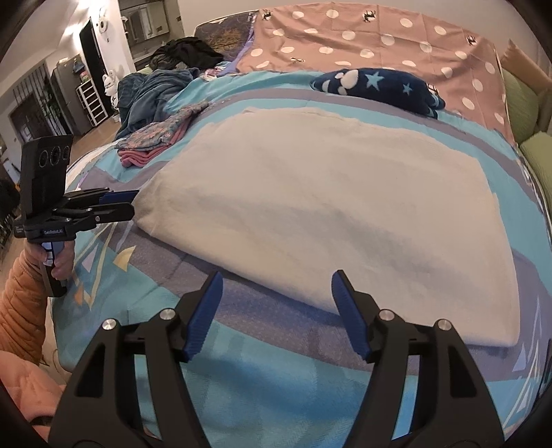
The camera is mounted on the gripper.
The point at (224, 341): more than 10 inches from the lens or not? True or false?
false

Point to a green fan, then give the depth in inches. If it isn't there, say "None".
None

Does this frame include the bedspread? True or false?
true

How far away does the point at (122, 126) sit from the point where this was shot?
roughly 30.4 inches

